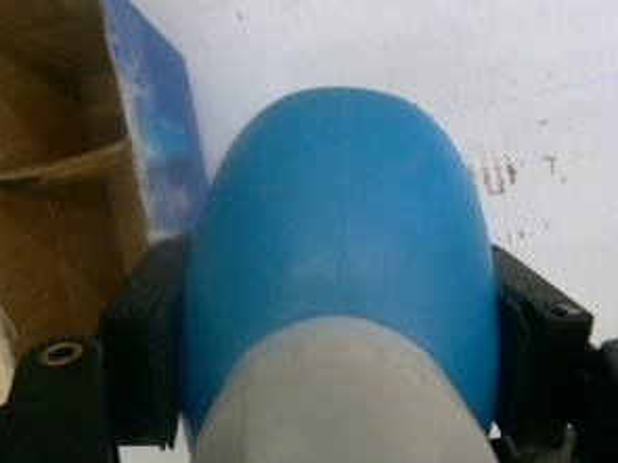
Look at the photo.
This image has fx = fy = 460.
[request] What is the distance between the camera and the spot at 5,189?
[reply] 0.263 m
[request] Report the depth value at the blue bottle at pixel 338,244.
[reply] 0.073 m
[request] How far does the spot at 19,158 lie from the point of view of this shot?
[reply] 0.281 m
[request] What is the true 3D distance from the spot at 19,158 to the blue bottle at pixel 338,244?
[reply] 0.288 m
